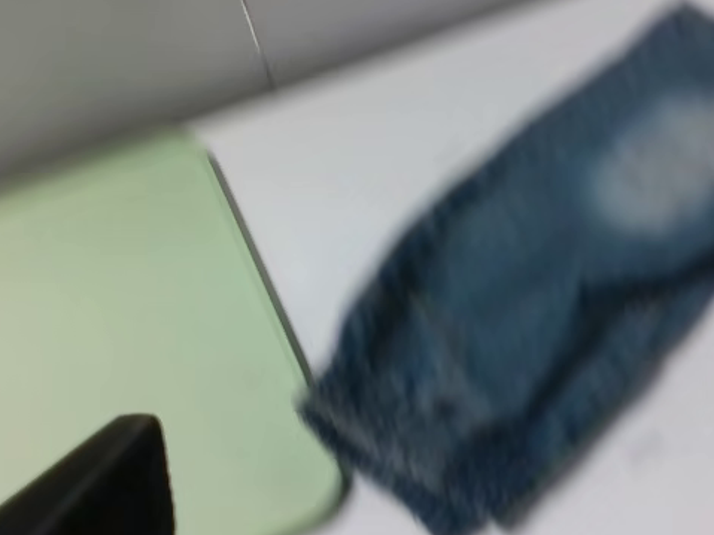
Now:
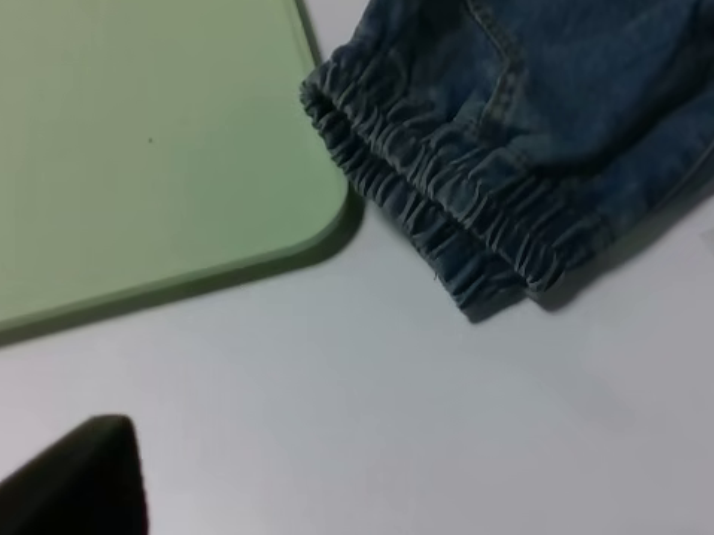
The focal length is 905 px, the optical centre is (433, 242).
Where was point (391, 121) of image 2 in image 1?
[371, 421]
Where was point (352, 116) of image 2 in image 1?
[341, 424]
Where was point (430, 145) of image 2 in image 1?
[398, 429]
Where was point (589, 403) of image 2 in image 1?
out of view
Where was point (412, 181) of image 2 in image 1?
[391, 464]
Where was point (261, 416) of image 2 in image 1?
out of view
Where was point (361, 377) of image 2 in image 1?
out of view
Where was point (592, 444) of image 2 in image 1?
out of view
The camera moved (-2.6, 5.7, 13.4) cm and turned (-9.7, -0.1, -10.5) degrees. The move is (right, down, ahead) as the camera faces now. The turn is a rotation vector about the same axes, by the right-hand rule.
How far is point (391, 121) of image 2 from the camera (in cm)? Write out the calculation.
Match in image 1: (371, 421)
Lens distortion: small
With the camera's turn undone = (371, 421) rotated by (9.7, 0.1, 10.5) degrees = (357, 253)
Parallax in y = 253 - 121 = 132 px
Pixels from centre = 253 - 242 = 11 px
Depth = (focal length * move down - pixels from centre * move ahead) / parallax = (905 * 5.7 - 11 * 13.4) / 132 = (5158.5 - 147.4) / 132 = 5011.1 / 132 = 38.0 cm
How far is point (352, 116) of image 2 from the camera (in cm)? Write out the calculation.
Match in image 1: (341, 424)
Lens distortion: small
With the camera's turn undone = (341, 424) rotated by (9.7, 0.1, 10.5) degrees = (327, 250)
Parallax in y = 250 - 116 = 134 px
Pixels from centre = 250 - 242 = 8 px
Depth = (focal length * move down - pixels from centre * move ahead) / parallax = (905 * 5.7 - 8 * 13.4) / 134 = (5158.5 - 107.2) / 134 = 5051.3 / 134 = 37.7 cm
